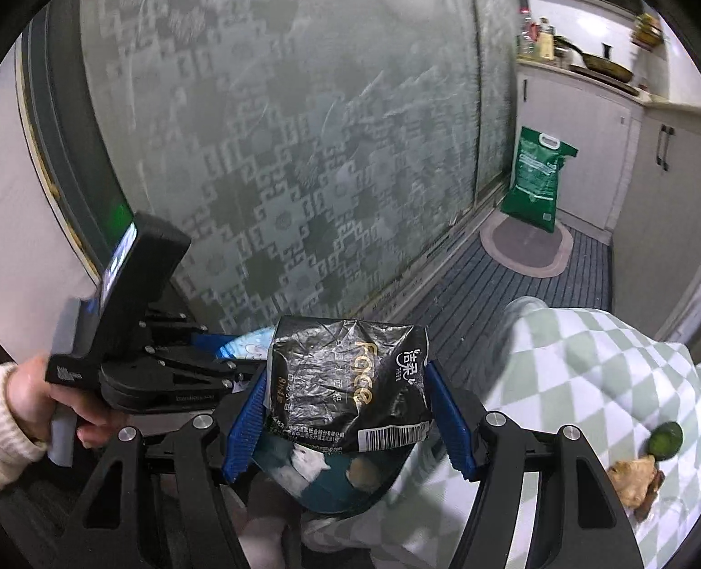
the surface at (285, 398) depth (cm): 10
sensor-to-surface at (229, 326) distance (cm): 37
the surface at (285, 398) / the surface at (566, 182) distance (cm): 138
